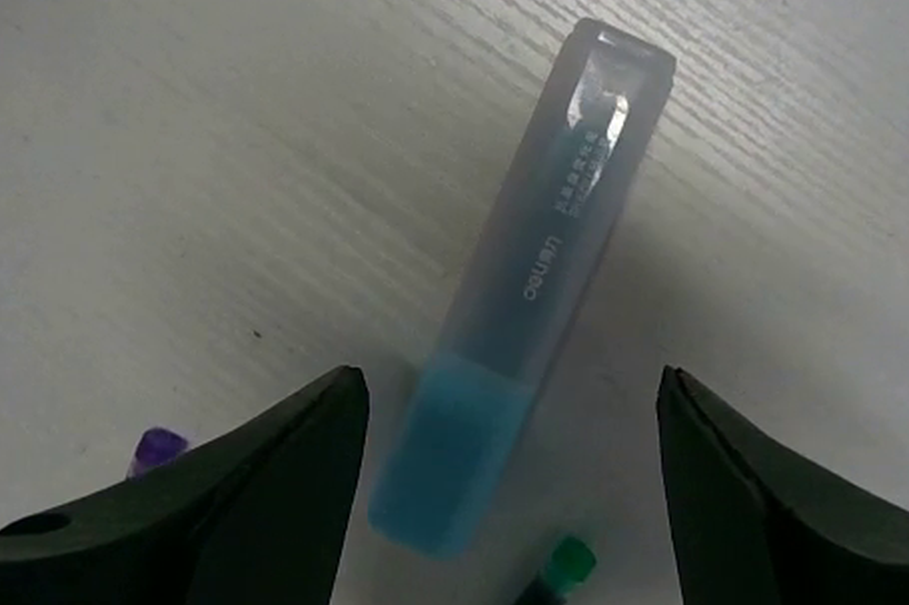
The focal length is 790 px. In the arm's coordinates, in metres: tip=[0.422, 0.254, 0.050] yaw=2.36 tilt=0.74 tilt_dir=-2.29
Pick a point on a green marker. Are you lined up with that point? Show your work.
Green marker: pixel (572, 564)
Where the gripper would land if lowered straight down: (517, 371)
Gap right in the picture ≈ 0.012 m
Gap up in the picture ≈ -0.049 m
Picture right, in the arm's axes = (cos(yaw), sin(yaw)) = (cos(2.36), sin(2.36)) = (-0.710, 0.704)
Picture up, in the arm's axes = (-sin(yaw), cos(yaw)) = (-0.704, -0.710)
Move = gap right · picture right + gap up · picture up = 0.012 · (-0.710, 0.704) + (-0.049) · (-0.704, -0.710) = (0.026, 0.043) m
Goal = tip + move = (0.422, 0.254) + (0.026, 0.043) = (0.448, 0.297) m
Distance to move = √(0.026² + 0.043²) = 0.050 m
Lined up (within 0.02 m)? 0.050 ≥ 0.02, so no
